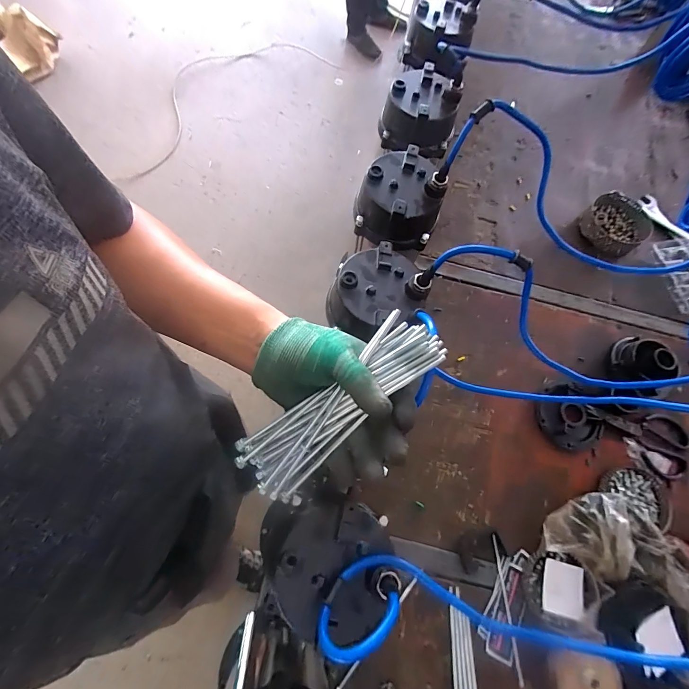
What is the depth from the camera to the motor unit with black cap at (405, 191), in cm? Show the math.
Edge pixels: (411, 145), (378, 244)
Physical size parallel to the image plane ≈ 14.7 cm
Size in the image = sqrt((411 - 378)^2 + (244 - 145)^2) = 104 px
Focal length ≈ 360 px
Depth = focal length * physical size / size in the image = 360 * 14.7 / 104 = 50.9 cm
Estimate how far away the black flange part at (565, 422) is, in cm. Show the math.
Edge pixels: (548, 386), (588, 449)
Physical size parallel to the image plane ≈ 13.3 cm
Size in the image = sqrt((588 - 548)^2 + (449 - 386)^2) = 75 px
Depth = focal length * physical size / size in the image = 360 * 13.3 / 75 = 63.8 cm
